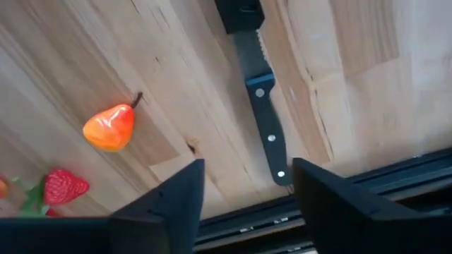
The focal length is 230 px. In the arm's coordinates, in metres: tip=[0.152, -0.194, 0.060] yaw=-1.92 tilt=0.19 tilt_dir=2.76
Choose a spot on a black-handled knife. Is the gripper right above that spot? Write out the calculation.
Black-handled knife: at (263, 116)
Where the gripper would land: (246, 101)
Offset right in the picture ≈ 0.011 m
Offset up in the picture ≈ -0.006 m
Picture right, in the arm's axes = (cos(yaw), sin(yaw)) = (cos(-1.92), sin(-1.92)) = (-0.342, -0.940)
Picture up, in the arm's axes = (-sin(yaw), cos(yaw)) = (0.940, -0.342)
Move = offset right × picture right + offset up × picture up = 0.011 × (-0.342, -0.940) + (-0.006) × (0.940, -0.342) = (-0.009, -0.008) m
Target = tip + move = (0.152, -0.194) + (-0.009, -0.008) = (0.143, -0.202) m
Length of the move = √((-0.009)² + (-0.008)²) = 0.012 m
Lined up (within 0.02 m)? 0.012 < 0.02, so yes
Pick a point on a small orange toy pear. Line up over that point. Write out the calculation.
Small orange toy pear: at (109, 127)
Where the gripper would land: (246, 101)
Offset right in the picture ≈ -0.097 m
Offset up in the picture ≈ -0.011 m
Picture right, in the arm's axes = (cos(yaw), sin(yaw)) = (cos(-1.92), sin(-1.92)) = (-0.342, -0.940)
Picture up, in the arm's axes = (-sin(yaw), cos(yaw)) = (0.940, -0.342)
Move = offset right × picture right + offset up × picture up = -0.097 × (-0.342, -0.940) + (-0.011) × (0.940, -0.342) = (0.023, 0.095) m
Target = tip + move = (0.152, -0.194) + (0.023, 0.095) = (0.175, -0.099) m
Length of the move = √(0.023² + 0.095²) = 0.098 m
Already lined up (within 0.02 m)? 0.098 ≥ 0.02, so no
